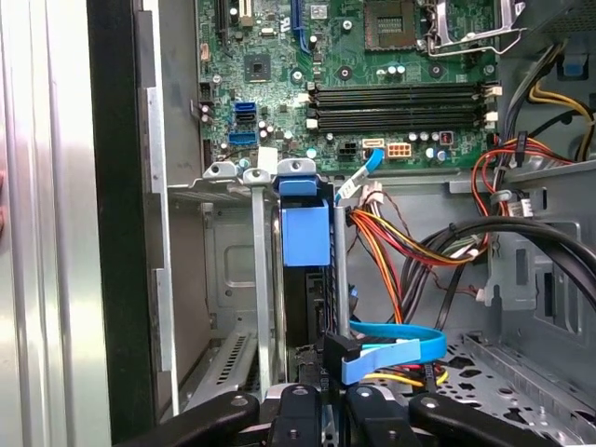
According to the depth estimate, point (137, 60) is 6 in from the camera.
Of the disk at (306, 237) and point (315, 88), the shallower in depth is the disk at (306, 237).
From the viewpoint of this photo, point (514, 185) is 11 in away.
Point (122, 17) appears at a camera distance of 6 in.
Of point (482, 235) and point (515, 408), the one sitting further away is point (482, 235).
